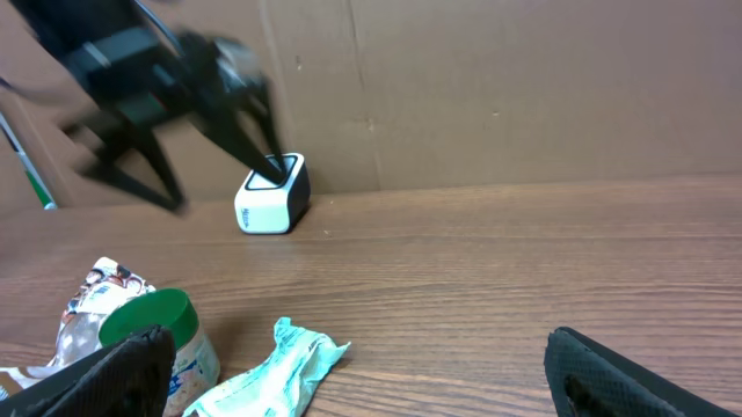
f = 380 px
Which side edge of the image, left or right, would the small jar at <164, 307> reach first if pushed sideways along the shortest route out?
A) right B) left
B) left
Suppose someone nudged the green packet at <269, 392> closer to the gripper. In the camera's view, would it shift left or right?
A) right B) left
A) right
If the camera pans right, will the small jar at <164, 307> drift toward the middle of the frame?
A) yes B) no
B) no
